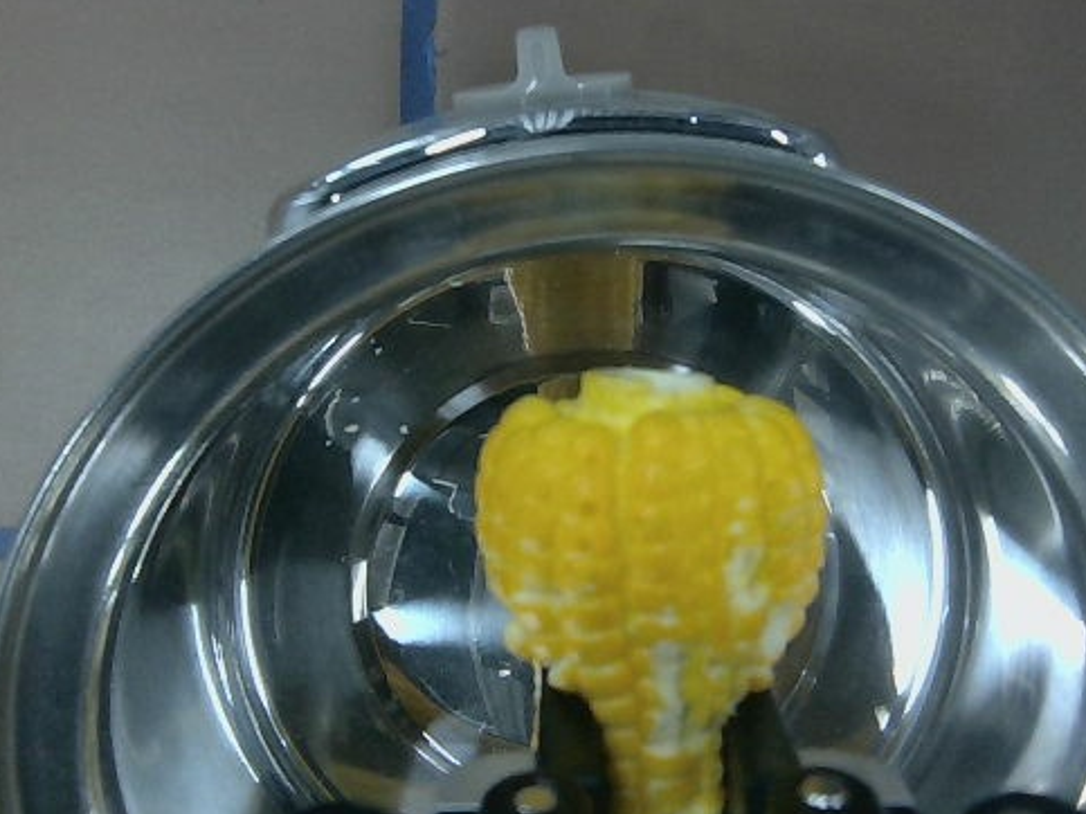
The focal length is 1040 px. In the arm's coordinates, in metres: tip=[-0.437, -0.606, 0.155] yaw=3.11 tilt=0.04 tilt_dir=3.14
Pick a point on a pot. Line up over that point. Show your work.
Pot: pixel (248, 626)
Going straight down, the gripper lands at: (647, 710)
Gap right in the picture ≈ -0.088 m
Gap up in the picture ≈ -0.023 m, after correcting for the viewing angle (in raw pixels, the point is above the landing spot)
Picture right, in the arm's axes = (cos(yaw), sin(yaw)) = (cos(3.11), sin(3.11)) = (-1.000, 0.032)
Picture up, in the arm's axes = (-sin(yaw), cos(yaw)) = (-0.032, -1.000)
Move = gap right · picture right + gap up · picture up = -0.088 · (-1.000, 0.032) + (-0.023) · (-0.032, -1.000) = (0.089, 0.020) m
New position = tip + move = (-0.437, -0.606) + (0.089, 0.020) = (-0.348, -0.586) m
Distance to move = √(0.089² + 0.020²) = 0.091 m
Lined up already (within 0.02 m)? 0.091 ≥ 0.02, so no
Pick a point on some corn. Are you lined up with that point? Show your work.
Corn: pixel (653, 522)
Going straight down, the gripper lands at: (647, 710)
Gap right in the picture ≈ -0.001 m
Gap up in the picture ≈ 0.035 m
Picture right, in the arm's axes = (cos(yaw), sin(yaw)) = (cos(3.11), sin(3.11)) = (-1.000, 0.032)
Picture up, in the arm's axes = (-sin(yaw), cos(yaw)) = (-0.032, -1.000)
Move = gap right · picture right + gap up · picture up = -0.001 · (-1.000, 0.032) + 0.035 · (-0.032, -1.000) = (0.000, -0.035) m
New position = tip + move = (-0.437, -0.606) + (0.000, -0.035) = (-0.437, -0.641) m
Distance to move = √(0.000² + (-0.035)²) = 0.035 m
Lined up (within 0.02 m)? 0.035 ≥ 0.02, so no
